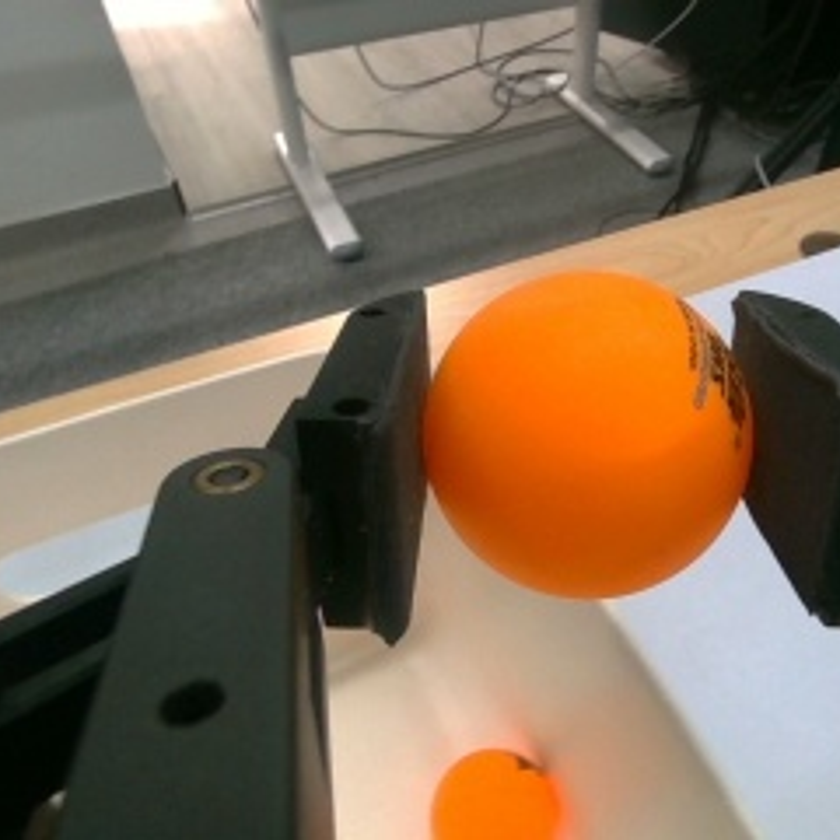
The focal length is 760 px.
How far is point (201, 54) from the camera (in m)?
2.253
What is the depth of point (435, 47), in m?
2.325
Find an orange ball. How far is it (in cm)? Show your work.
Position in the image: (498, 803)
Edge pixels: (435, 794), (554, 794)
Span in the image = 554 − 435 = 119 px
Physical span ≈ 3.9 cm
Distance = focal length × physical span / span in the image = 760 × 3.9 / 119 = 24.9 cm
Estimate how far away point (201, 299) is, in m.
1.492
